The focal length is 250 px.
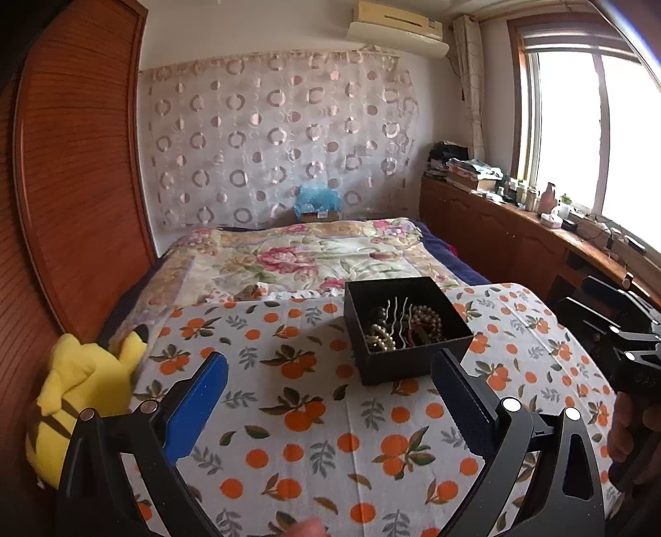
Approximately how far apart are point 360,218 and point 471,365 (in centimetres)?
203.7

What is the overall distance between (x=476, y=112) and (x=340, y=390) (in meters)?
2.329

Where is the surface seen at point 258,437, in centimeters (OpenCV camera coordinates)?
(-7.0, 15.2, 20.7)

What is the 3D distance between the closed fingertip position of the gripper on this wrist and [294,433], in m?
0.144

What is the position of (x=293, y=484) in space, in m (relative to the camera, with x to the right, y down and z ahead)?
(-0.032, 0.178, 0.168)

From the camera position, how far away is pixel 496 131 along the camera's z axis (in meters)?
1.492

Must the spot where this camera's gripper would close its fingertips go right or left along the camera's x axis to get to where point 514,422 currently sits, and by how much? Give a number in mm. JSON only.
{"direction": "right", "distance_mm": 54}

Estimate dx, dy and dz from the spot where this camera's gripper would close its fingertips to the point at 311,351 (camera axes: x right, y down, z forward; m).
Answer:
(-0.023, 0.053, 0.178)

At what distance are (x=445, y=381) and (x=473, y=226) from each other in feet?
6.049

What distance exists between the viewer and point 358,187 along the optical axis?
6.804 ft

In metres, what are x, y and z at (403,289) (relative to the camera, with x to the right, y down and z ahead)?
(0.103, 0.011, 0.347)

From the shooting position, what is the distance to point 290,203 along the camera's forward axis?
205.9 cm

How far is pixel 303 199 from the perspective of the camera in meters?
2.042

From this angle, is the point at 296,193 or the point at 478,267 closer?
the point at 478,267

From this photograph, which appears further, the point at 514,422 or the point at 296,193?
the point at 296,193

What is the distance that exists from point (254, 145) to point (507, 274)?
80.34 inches

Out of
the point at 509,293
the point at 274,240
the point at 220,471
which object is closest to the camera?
the point at 220,471

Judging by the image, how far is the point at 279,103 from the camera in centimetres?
160.1

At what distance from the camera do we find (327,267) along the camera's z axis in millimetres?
1074

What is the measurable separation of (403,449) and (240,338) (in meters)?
0.242

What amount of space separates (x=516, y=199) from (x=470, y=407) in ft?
6.491

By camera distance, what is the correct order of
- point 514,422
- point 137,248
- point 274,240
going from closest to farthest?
point 514,422 → point 137,248 → point 274,240

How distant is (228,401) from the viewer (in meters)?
0.238

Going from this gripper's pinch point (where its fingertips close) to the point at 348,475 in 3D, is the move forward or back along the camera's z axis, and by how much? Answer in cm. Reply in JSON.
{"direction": "forward", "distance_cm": 4.7}

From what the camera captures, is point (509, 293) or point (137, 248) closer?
point (509, 293)

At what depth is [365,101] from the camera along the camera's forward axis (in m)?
1.691

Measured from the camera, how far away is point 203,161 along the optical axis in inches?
66.92
